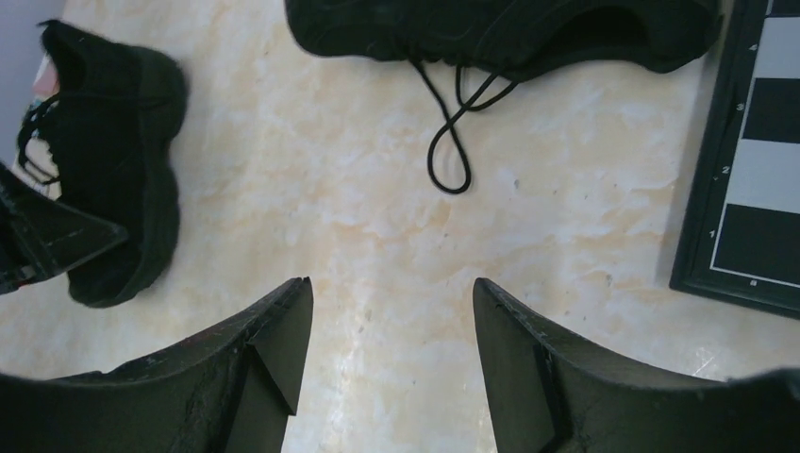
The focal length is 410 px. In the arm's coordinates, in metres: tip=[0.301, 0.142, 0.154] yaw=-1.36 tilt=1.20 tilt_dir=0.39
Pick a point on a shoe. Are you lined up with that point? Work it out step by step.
Shoe: pixel (107, 123)
Going straight down, the gripper lands at: (482, 314)
Gap right in the picture ≈ -0.348 m
Gap up in the picture ≈ 0.192 m
Picture right, in the arm's axes = (cos(yaw), sin(yaw)) = (cos(-1.36), sin(-1.36)) = (0.209, -0.978)
Picture up, in the arm's axes = (-sin(yaw), cos(yaw)) = (0.978, 0.209)
Move = gap right × picture right + gap up × picture up = -0.348 × (0.209, -0.978) + 0.192 × (0.978, 0.209) = (0.115, 0.380) m
Goal = tip + move = (0.301, 0.142) + (0.115, 0.380) = (0.416, 0.522) m
Distance to move = √(0.115² + 0.380²) = 0.397 m
Lined up (within 0.02 m)? 0.397 ≥ 0.02, so no
